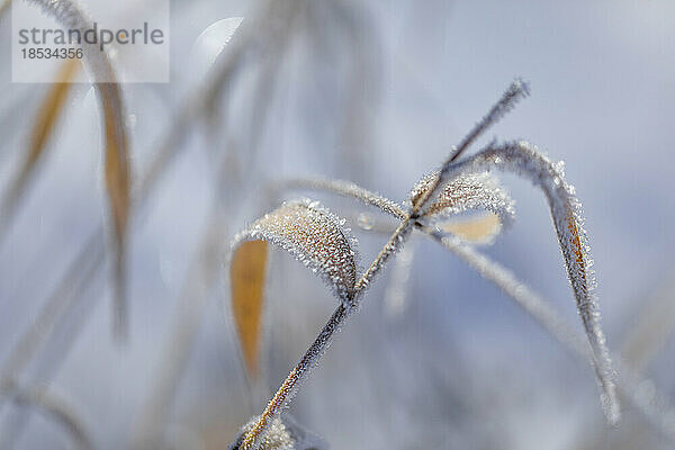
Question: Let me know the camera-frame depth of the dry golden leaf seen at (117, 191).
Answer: 7.6 in

